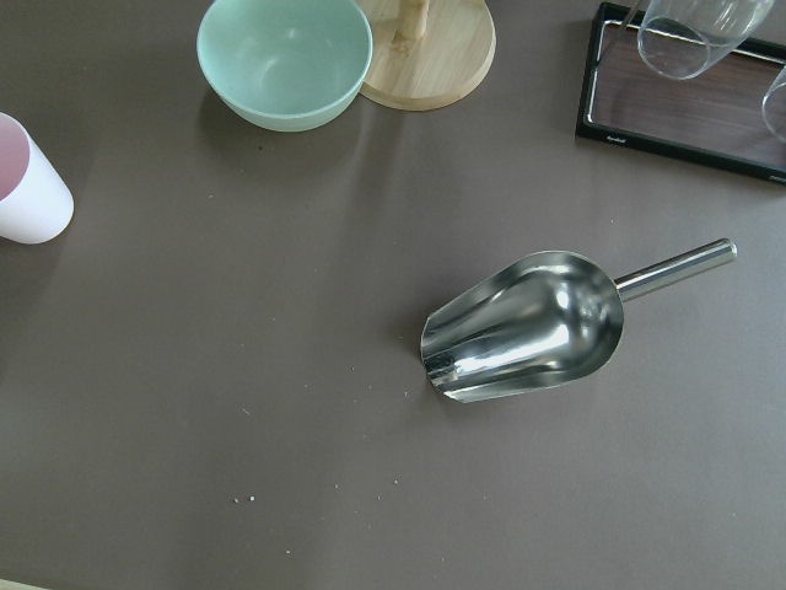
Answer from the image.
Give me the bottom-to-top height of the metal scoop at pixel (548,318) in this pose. Approx. 50 mm
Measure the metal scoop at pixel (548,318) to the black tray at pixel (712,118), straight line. Approx. 258 mm
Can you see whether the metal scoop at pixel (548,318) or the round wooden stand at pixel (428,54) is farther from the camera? The round wooden stand
